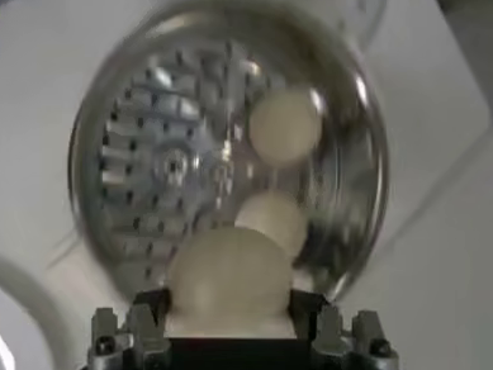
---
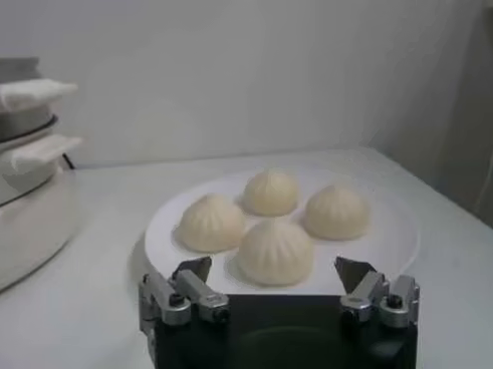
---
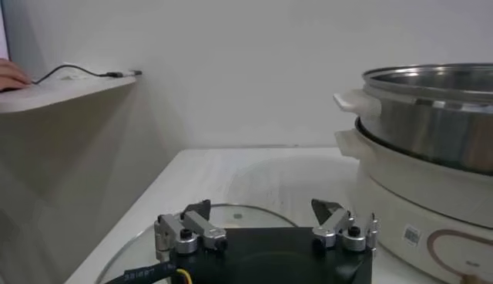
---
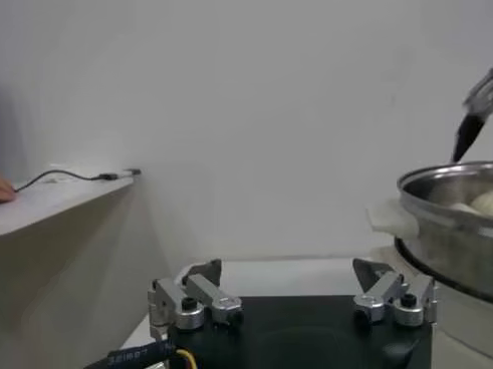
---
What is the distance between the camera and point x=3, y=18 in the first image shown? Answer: I'd estimate 45.7 cm.
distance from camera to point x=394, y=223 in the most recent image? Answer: The depth is 32.3 cm.
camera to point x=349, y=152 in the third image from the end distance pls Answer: 71.5 cm or so.
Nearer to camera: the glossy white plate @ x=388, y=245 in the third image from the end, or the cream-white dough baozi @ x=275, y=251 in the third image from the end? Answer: Should be the cream-white dough baozi.
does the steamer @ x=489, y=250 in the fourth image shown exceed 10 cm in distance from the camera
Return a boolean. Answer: True
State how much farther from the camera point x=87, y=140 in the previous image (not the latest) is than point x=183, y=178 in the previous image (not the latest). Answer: Estimated 19.8 cm.
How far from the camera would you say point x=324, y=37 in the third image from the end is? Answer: 62.2 cm, roughly.
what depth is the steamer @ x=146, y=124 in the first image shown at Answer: Depth: 38.0 cm.
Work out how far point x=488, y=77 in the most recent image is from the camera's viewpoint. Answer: I'd estimate 34.2 cm.
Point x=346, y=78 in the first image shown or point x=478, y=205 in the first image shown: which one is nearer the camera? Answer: It's point x=346, y=78 in the first image shown.
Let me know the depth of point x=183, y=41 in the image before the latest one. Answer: I'd say 63.5 cm.
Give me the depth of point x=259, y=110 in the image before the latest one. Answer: Estimated at 67.5 cm.
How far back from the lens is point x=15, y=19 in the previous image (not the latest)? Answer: Approximately 66.2 cm.
